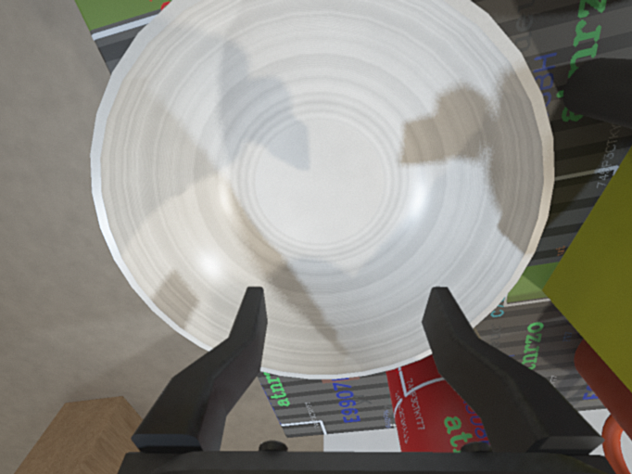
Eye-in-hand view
How far would the fingers have to move in a straight line to touch the point at (451,43)? (in mm) A rough figure will do. Answer in a sentence.
Measured at the fingertips, my distance to the point at (451,43) is 87 mm.
How far would the fingers have to move in a straight line to touch the bowl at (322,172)? (in mm) A rough figure will do. Answer in a sentence.
Measured at the fingertips, my distance to the bowl is 76 mm.
How far would the fingers have to move in a straight line to touch the point at (602,395)? (in mm) A rough figure will do. Answer in a sentence.
Measured at the fingertips, my distance to the point at (602,395) is 207 mm.
How far would the fingers have to move in a straight line to touch the point at (345,38)? (in mm) A rough figure will do. Answer in a sentence.
Measured at the fingertips, my distance to the point at (345,38) is 92 mm.
